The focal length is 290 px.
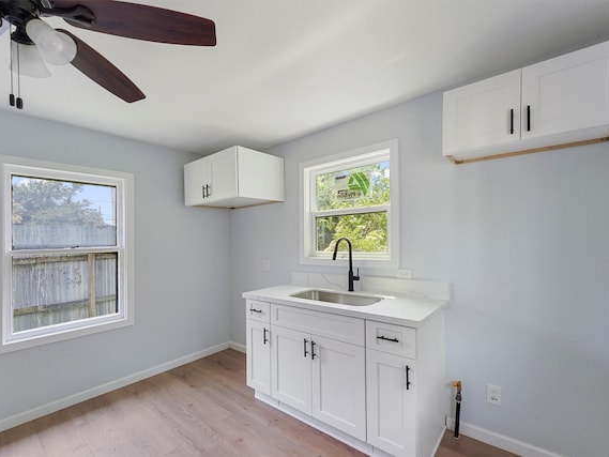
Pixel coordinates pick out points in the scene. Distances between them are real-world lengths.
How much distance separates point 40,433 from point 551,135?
375cm

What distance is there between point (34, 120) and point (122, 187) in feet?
2.63

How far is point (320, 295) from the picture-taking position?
8.80ft

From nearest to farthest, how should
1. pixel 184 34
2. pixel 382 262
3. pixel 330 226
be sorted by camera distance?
1. pixel 184 34
2. pixel 382 262
3. pixel 330 226

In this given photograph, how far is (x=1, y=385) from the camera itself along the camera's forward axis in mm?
2162

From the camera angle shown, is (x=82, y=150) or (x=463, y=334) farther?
(x=82, y=150)

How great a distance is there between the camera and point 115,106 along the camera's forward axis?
7.35ft

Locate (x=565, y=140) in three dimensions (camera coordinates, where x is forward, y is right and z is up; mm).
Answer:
(1590, 1422, 478)

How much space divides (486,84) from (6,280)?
3563mm

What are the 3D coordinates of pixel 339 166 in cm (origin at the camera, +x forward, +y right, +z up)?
(279, 34, 59)

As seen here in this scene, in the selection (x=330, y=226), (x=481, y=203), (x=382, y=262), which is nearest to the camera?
(x=481, y=203)

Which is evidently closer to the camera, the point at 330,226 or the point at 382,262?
the point at 382,262

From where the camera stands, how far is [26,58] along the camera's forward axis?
3.91ft

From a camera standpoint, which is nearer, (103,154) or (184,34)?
(184,34)

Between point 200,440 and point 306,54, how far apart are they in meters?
2.58

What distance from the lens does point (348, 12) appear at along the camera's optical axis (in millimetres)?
1362

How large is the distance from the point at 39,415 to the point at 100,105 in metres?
2.47

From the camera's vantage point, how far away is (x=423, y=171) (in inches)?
86.6

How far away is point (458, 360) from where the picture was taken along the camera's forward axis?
2.02m

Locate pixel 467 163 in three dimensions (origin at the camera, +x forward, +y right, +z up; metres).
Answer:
(2.00, 1.12, 0.45)

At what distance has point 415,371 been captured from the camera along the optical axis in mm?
1623

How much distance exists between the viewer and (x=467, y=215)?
2008mm

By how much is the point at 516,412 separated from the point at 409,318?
0.98 metres
